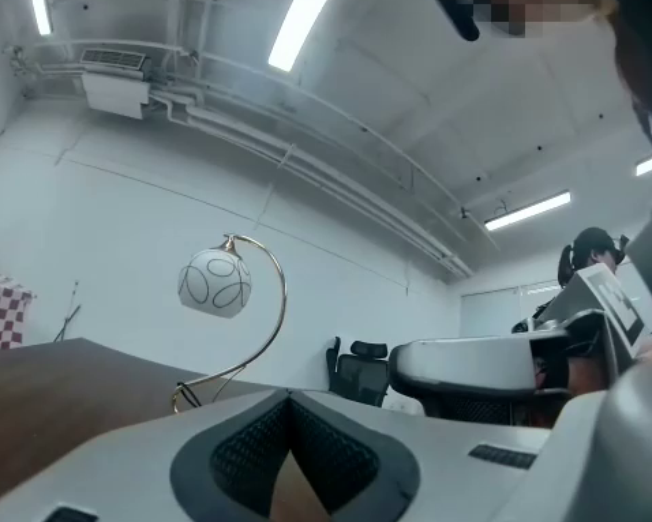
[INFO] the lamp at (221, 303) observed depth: 0.9 ft.
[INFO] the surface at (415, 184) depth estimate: 9.9 ft.
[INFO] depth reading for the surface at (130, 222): 4.5 ft.
